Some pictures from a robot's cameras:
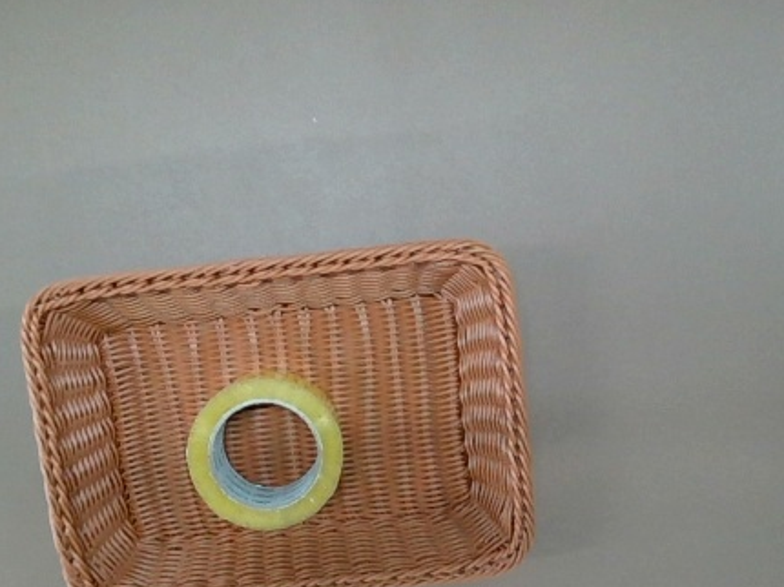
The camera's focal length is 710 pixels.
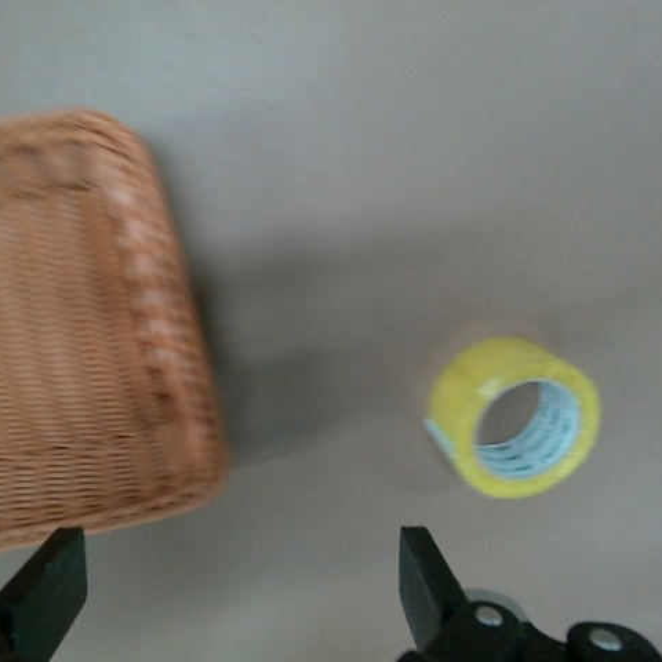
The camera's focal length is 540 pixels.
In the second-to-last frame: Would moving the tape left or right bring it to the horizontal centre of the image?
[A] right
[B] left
[A]
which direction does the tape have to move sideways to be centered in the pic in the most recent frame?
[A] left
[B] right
[A]
